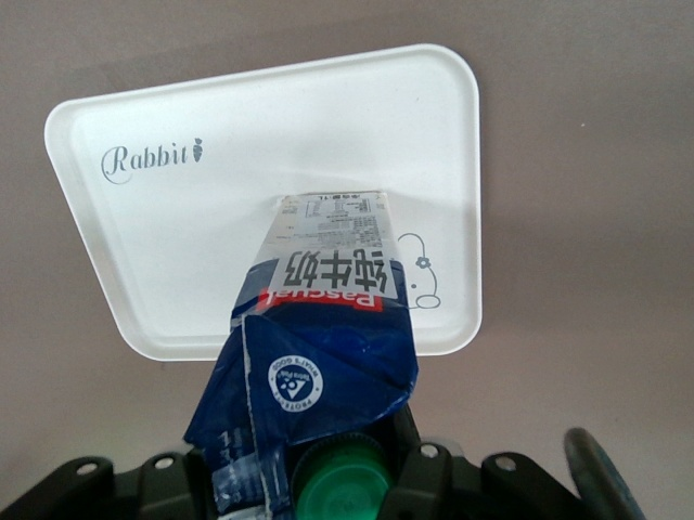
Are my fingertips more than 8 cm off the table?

Yes

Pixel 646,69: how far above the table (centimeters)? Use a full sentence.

Pixel 646,69 is 0.0 cm above the table.

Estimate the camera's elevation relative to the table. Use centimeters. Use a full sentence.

The lens's height over the table is 29.1 cm.

